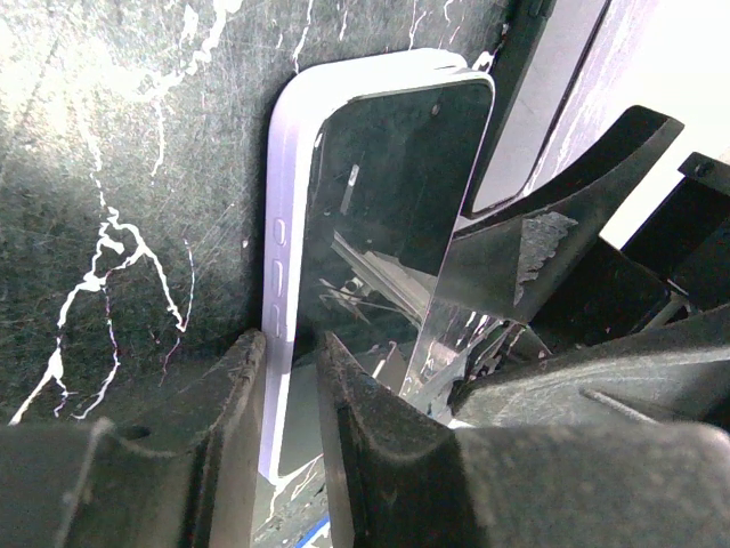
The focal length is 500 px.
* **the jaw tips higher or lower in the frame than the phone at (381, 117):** Lower
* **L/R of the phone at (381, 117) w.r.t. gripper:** Right
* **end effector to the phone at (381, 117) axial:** 2.2cm
